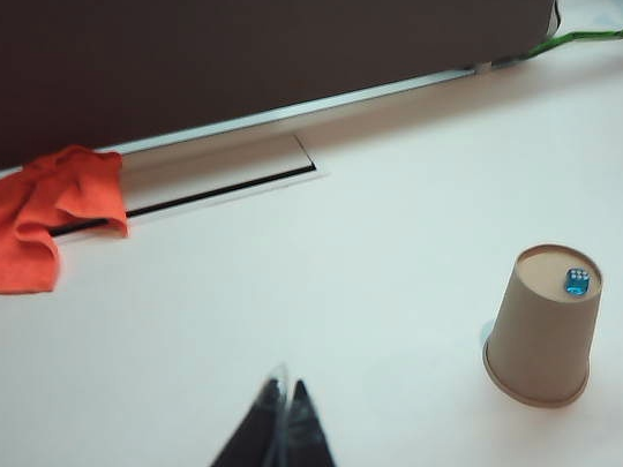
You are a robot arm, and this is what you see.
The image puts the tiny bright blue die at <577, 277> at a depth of 32.6 centimeters.
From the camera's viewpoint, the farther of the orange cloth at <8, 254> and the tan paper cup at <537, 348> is the orange cloth.
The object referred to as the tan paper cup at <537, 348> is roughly 11.1 centimeters long.
